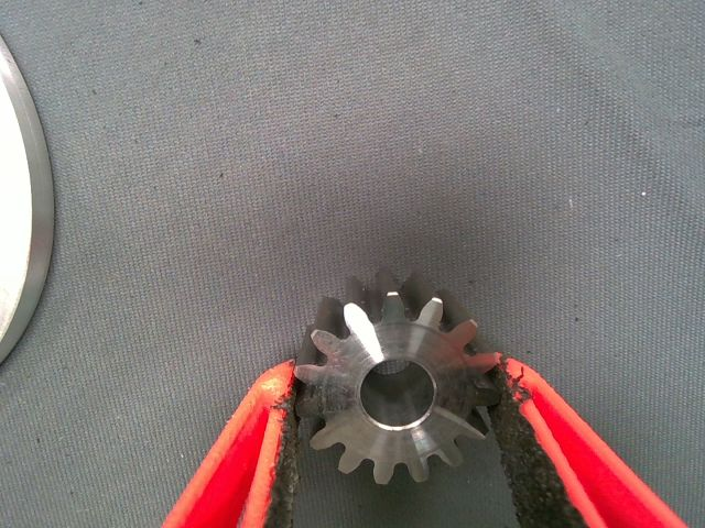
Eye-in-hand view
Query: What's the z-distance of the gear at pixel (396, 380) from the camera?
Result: 9.5 cm.
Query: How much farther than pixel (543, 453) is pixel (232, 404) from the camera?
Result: 4.3 cm.
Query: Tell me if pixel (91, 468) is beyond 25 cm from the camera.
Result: No.
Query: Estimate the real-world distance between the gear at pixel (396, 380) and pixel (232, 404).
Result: 4.6 cm.
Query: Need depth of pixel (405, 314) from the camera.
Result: 8.5 cm.
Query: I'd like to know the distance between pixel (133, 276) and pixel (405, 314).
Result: 6.8 cm.
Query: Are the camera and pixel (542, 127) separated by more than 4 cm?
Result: Yes.
